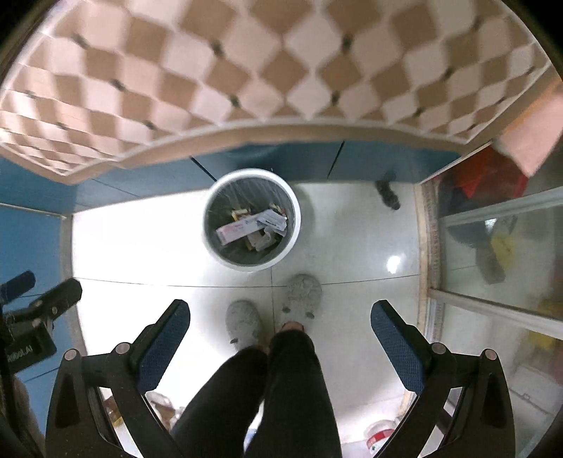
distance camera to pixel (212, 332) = 773 mm
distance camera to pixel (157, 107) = 197 mm
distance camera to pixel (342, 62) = 154 mm
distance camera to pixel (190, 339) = 775 mm
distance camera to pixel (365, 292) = 751 mm
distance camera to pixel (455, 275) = 607 mm
